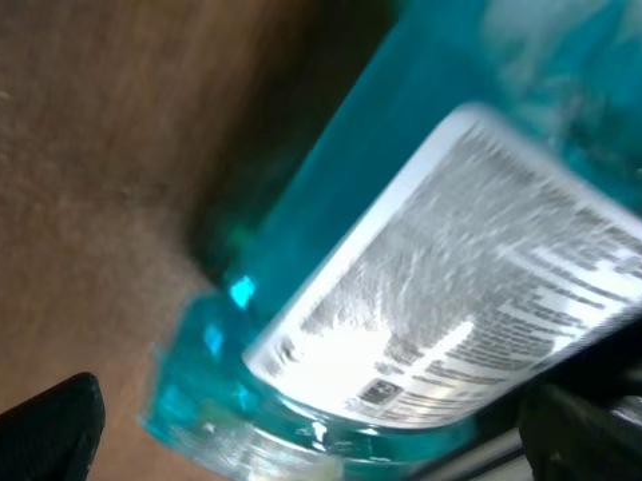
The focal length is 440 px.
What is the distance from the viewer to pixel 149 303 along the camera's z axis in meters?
0.109

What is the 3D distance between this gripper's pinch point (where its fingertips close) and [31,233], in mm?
72

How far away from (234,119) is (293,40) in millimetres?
17

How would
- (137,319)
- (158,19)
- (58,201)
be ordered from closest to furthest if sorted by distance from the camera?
(158,19) < (58,201) < (137,319)

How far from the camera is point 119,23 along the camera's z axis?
2.68 inches

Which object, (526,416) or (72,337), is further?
(72,337)

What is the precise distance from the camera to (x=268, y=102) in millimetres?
76

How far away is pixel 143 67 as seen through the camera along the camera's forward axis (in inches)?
2.85

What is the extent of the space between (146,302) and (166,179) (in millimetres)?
38

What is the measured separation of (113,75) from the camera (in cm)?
7.3

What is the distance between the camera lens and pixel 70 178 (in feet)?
0.283

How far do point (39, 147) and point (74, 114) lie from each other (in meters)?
0.011

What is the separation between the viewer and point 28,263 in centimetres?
10.1

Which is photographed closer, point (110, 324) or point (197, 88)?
point (197, 88)

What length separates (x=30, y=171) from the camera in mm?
85

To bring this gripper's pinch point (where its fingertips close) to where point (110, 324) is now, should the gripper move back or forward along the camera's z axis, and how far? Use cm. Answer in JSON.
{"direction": "forward", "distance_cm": 1.9}

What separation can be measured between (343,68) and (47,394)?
0.079 metres

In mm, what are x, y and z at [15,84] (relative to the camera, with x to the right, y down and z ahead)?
(-54, -28, 74)

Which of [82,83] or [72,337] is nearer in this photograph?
[82,83]

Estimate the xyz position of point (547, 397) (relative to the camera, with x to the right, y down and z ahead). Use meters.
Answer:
(0.044, 0.031, 0.086)

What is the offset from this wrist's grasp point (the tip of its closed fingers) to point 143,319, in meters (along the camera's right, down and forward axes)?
(-0.044, -0.014, 0.017)

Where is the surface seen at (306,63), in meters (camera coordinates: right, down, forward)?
(-0.002, -0.029, 0.072)

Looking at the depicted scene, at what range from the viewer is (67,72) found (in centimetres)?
7.3

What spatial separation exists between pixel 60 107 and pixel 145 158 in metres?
0.017

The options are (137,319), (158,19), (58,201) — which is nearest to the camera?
(158,19)

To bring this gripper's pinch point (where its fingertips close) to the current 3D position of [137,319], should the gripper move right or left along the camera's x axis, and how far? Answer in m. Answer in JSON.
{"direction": "left", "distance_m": 0.045}
